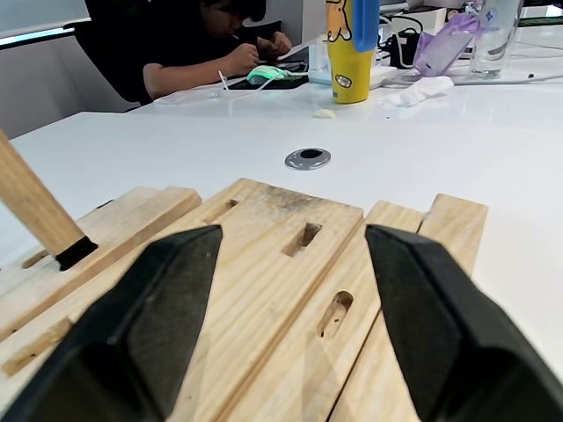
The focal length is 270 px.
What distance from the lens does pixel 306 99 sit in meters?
0.57

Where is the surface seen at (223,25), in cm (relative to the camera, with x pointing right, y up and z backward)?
(-20.2, 64.8, -86.8)

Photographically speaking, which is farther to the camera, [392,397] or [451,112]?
[451,112]

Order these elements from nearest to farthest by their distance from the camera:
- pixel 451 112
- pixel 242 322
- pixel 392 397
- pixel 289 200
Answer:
1. pixel 392 397
2. pixel 242 322
3. pixel 289 200
4. pixel 451 112

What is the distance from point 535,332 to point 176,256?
187 millimetres

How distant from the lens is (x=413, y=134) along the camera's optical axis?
358mm

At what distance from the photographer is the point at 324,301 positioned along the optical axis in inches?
5.95

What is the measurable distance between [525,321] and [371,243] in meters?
0.12

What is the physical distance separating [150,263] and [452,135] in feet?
1.27

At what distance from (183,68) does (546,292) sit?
949 mm

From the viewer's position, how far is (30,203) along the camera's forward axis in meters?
0.17

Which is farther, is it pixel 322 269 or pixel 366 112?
pixel 366 112

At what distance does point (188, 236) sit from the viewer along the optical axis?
0.08m

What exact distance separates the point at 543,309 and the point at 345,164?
0.727ft

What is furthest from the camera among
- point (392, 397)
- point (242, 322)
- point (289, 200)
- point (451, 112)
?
point (451, 112)

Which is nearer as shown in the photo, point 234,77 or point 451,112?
point 451,112

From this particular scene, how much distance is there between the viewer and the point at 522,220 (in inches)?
8.21

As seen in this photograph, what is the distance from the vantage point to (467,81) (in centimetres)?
49.3

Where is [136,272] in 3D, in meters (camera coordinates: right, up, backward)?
(-0.036, -0.012, -0.065)

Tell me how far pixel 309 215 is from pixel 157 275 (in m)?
0.16

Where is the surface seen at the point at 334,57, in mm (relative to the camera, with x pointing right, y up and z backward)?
(87, 292, -469)

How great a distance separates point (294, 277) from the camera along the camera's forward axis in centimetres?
16.3

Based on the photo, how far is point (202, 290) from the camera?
0.282 feet
